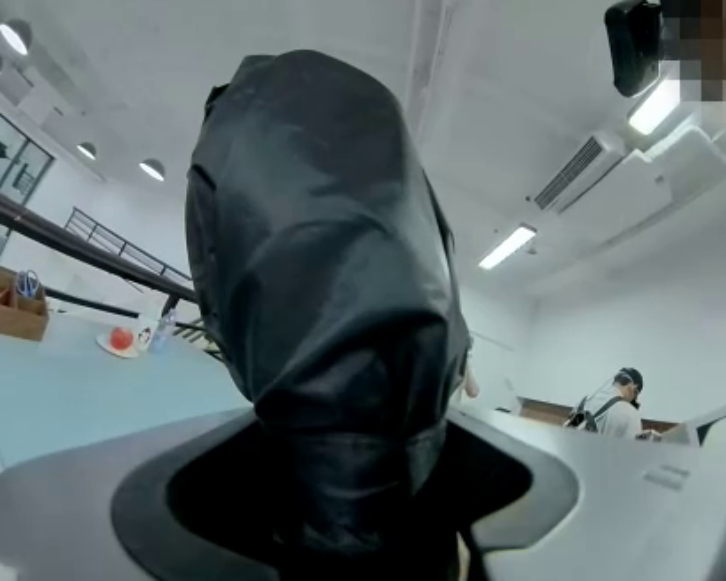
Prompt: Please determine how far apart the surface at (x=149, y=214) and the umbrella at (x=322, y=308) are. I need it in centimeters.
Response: 634.8 centimeters.

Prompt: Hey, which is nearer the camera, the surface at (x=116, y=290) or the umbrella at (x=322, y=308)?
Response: The umbrella at (x=322, y=308).

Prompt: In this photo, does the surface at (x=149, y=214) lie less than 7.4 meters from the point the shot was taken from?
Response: Yep.

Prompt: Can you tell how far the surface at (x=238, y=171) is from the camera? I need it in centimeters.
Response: 8.1 centimeters.

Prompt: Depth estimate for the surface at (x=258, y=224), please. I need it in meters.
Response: 0.078 meters.

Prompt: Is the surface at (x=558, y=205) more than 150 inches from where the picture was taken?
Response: Nope.

